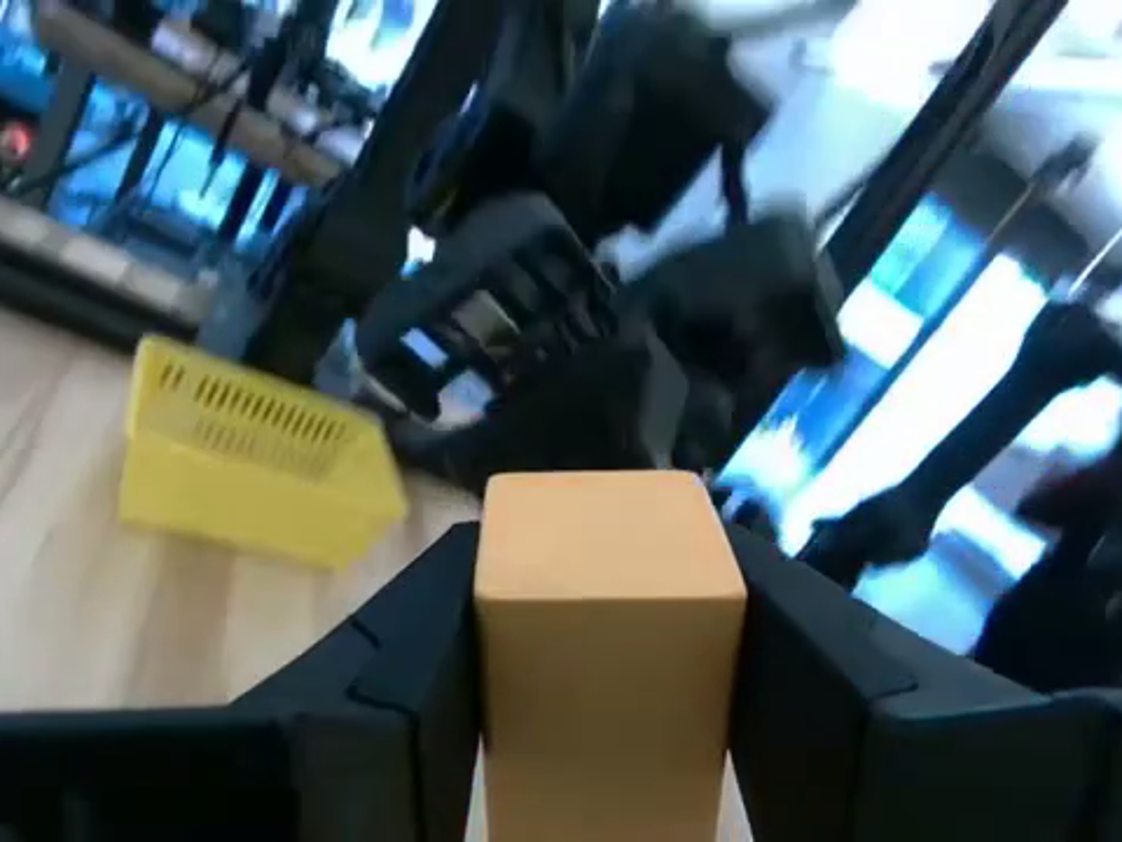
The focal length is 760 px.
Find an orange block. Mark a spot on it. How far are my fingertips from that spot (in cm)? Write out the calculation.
Where the fingertips would meet: pixel (585, 561), depth ≈ 11.0 cm
Orange block: pixel (608, 576), depth ≈ 8.4 cm
Ahead = object depth - fingertip depth = 8.4 - 11.0 = -2.6 cm
Right of the fingertips ≈ 0.0 cm
Down from the fingertips ≈ -0.3 cm
Total distance = √(ahead² + right² + down²) = √((-2.6)² + 0.0² + (-0.3)²) = 2.6 cm
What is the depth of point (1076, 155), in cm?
316.5
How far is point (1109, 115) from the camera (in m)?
3.070
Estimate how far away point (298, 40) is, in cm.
185.7
